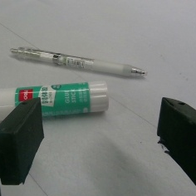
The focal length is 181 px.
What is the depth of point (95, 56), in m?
0.205
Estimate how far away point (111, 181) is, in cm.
12.1
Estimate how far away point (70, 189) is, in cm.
11.8
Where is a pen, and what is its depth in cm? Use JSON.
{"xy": [78, 62], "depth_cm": 18.6}
